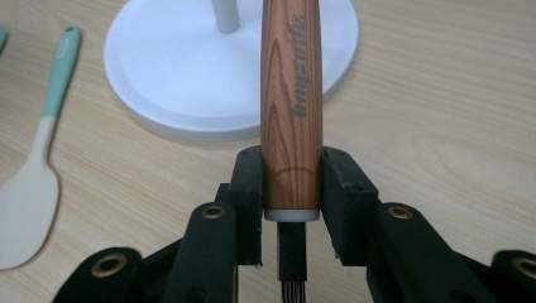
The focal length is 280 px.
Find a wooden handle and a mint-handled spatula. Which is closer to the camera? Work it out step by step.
Wooden handle: pixel (291, 63), depth ≈ 8.4 cm
Mint-handled spatula: pixel (28, 192), depth ≈ 17.9 cm
Comparison: 8.4 < 17.9
Answer: wooden handle
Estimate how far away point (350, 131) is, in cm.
18.6
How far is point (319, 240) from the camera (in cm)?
15.6
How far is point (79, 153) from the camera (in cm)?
19.4
